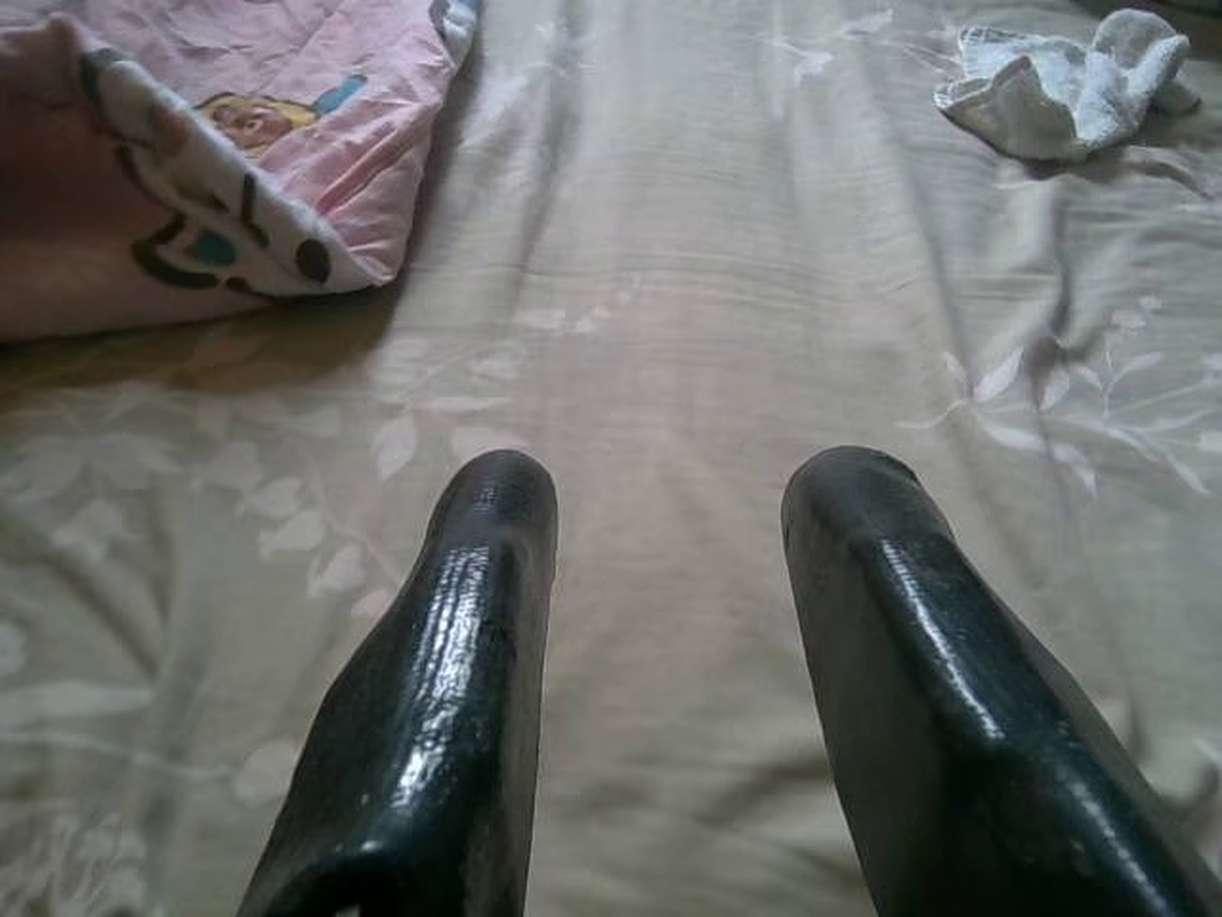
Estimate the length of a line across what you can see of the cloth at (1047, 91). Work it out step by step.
Physical size ≈ 16.4 cm
Edges: (937, 104), (1176, 77)
Size in pixels = √((1176 − 937)² + (104 − 77)²) = 241 px
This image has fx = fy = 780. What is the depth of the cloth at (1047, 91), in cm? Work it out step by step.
Distance from the camera = focal length × physical size ÷ size in pixels = 780 × 16.4 ÷ 241 = 53.1 cm
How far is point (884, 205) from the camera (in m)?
0.466
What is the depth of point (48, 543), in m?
0.305
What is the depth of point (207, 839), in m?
0.245
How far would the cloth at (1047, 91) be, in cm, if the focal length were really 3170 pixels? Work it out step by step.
Distance from the camera = focal length × physical size ÷ size in pixels = 3170 × 16.4 ÷ 241 = 215.7 cm
